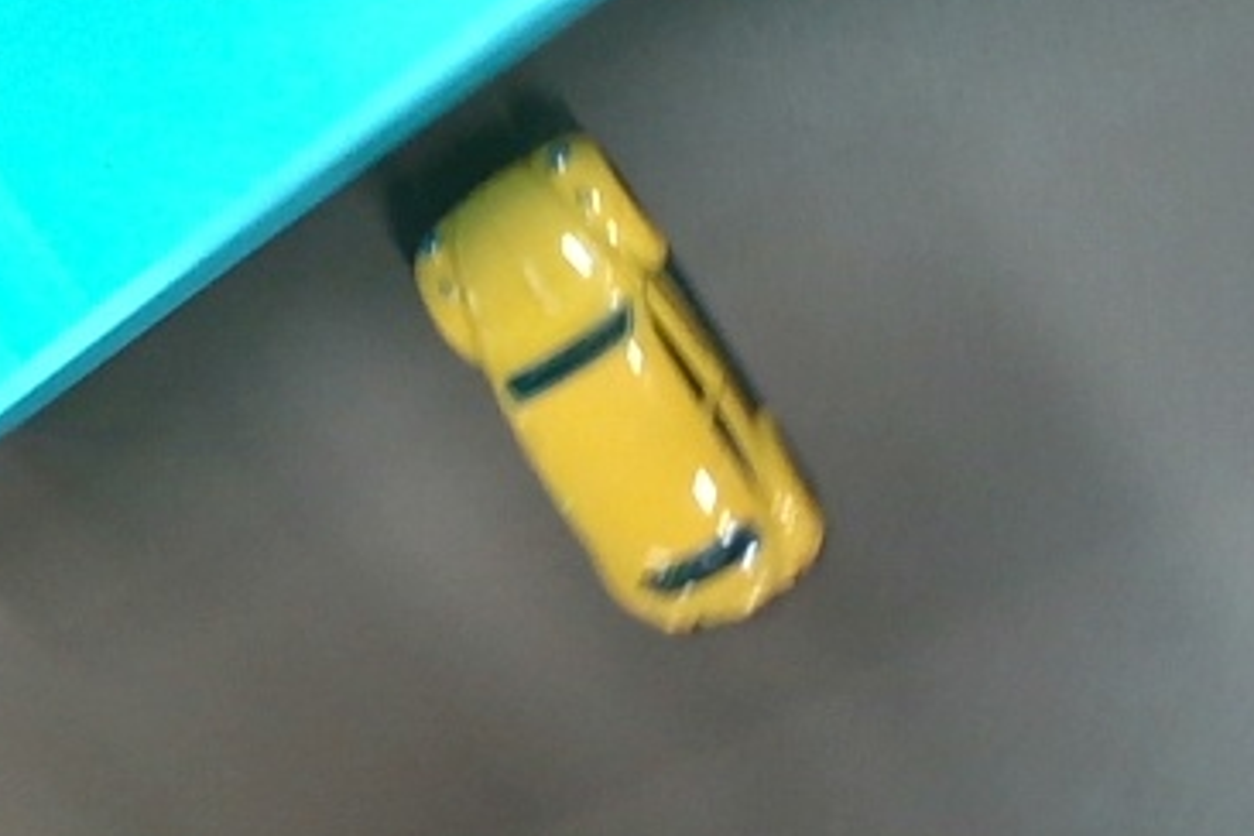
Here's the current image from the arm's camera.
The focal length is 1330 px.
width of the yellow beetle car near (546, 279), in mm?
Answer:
Around 47 mm.
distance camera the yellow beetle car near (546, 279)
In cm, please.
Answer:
Around 26 cm.
